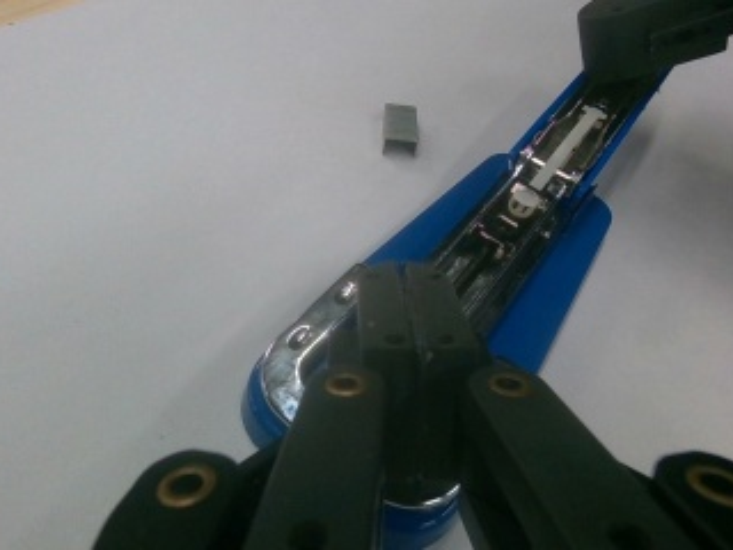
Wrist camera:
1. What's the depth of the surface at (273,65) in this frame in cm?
22.2 cm
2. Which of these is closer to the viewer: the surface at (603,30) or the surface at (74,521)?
the surface at (74,521)
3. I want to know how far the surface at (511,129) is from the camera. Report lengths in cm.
21.4 cm
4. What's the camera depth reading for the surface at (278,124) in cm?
19.5 cm
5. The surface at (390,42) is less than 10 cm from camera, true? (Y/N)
N
